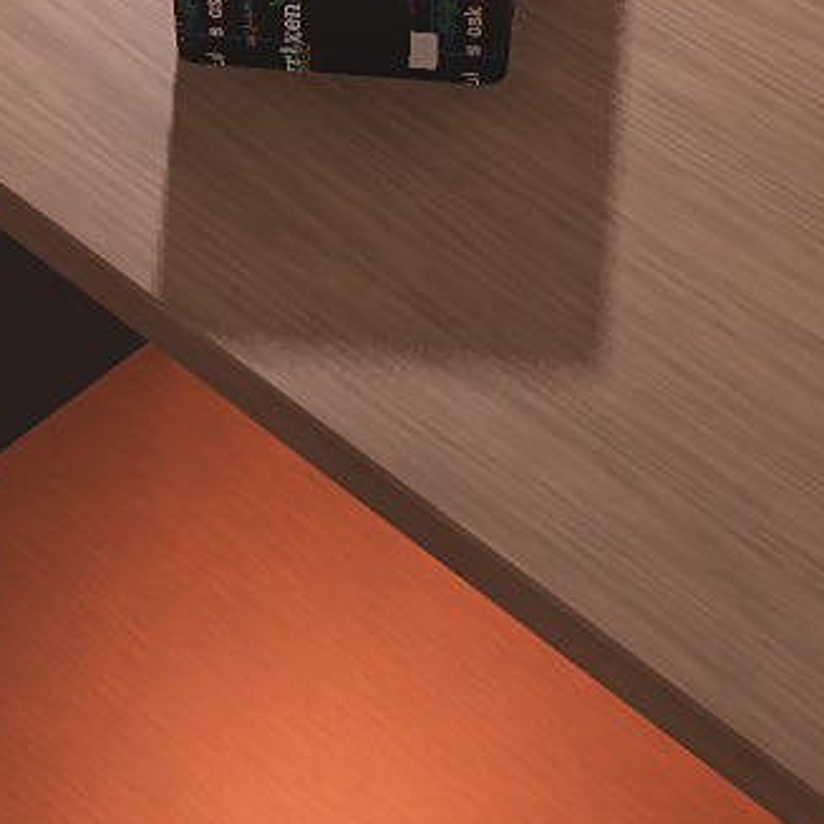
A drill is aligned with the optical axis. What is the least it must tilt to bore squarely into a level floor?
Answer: 39°.
